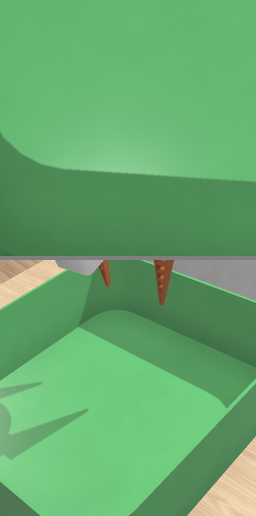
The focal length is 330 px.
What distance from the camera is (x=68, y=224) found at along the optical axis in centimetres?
21.4

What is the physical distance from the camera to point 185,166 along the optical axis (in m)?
0.186

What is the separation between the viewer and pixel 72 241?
217 millimetres

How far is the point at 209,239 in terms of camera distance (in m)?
0.196

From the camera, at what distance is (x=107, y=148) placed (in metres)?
0.193

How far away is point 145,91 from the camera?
17.9 centimetres

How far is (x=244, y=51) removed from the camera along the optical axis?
0.528 feet

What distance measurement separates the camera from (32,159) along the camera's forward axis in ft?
0.674
